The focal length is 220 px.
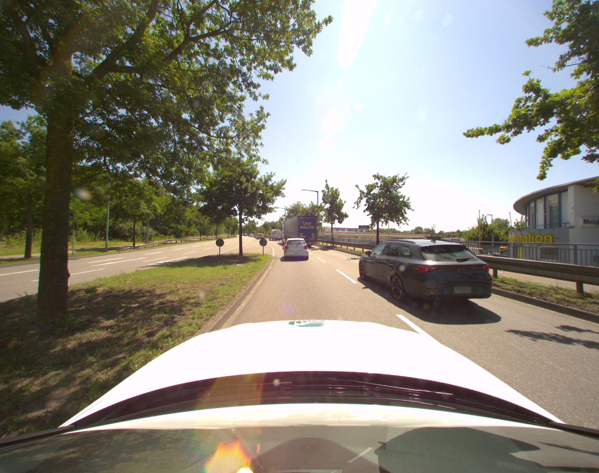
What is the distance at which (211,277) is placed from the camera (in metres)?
7.95

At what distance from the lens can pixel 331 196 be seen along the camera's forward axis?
28.9 m

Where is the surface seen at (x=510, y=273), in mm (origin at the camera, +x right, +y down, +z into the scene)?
(7975, 1461, 8654)

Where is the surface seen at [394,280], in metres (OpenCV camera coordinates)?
(2.22, 1.11, 5.48)

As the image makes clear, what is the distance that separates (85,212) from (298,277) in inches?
1522

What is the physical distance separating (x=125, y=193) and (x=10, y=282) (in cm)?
671

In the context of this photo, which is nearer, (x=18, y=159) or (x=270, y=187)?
(x=18, y=159)

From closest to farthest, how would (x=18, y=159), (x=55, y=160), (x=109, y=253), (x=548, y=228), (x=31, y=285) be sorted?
(x=55, y=160) → (x=18, y=159) → (x=31, y=285) → (x=548, y=228) → (x=109, y=253)

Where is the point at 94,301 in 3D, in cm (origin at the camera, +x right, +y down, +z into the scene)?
(-456, 144, 488)

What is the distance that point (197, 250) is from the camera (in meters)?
25.4

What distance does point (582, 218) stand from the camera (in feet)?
48.5

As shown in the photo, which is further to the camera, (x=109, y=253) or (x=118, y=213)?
(x=118, y=213)

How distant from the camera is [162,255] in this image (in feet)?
64.4

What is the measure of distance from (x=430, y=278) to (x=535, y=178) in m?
5.21

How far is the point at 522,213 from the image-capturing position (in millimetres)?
23374

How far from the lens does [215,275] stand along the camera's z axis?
8.41 meters

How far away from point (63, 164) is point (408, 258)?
6.55 metres

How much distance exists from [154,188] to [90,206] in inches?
1397

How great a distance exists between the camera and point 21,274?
10.2 meters

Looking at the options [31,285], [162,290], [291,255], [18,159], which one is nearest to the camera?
[18,159]

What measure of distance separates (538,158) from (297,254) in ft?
36.6

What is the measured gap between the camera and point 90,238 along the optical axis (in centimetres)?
2962

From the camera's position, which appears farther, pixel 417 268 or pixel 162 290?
pixel 162 290
